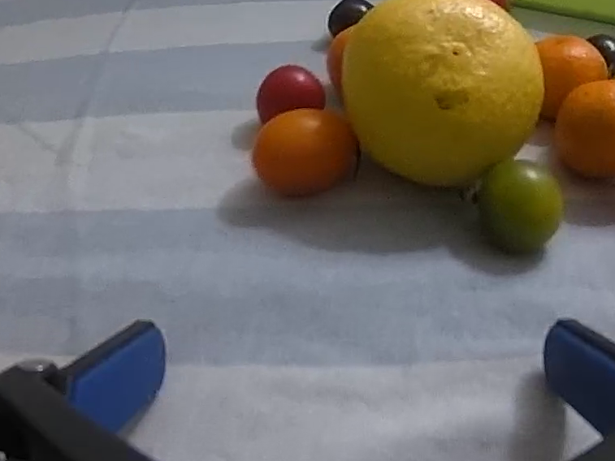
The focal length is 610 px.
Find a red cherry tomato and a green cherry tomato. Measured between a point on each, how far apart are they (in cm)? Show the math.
Red cherry tomato: at (291, 89), depth ≈ 21.7 cm
Green cherry tomato: at (520, 205), depth ≈ 17.0 cm
Offset in the image plane ≈ 8.2 cm
Depth offset = 21.7 - 17.0 = 4.7 cm
Total distance = √(offset in the image plane² + depth offset²) = √(8.2² + 4.7²) = 9.5 cm
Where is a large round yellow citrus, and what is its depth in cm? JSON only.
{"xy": [443, 87], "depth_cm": 17.1}
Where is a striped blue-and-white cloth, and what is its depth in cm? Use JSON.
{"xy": [23, 197], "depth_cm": 19.8}
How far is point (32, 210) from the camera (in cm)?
19.3
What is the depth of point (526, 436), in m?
0.133
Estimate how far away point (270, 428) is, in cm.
13.5
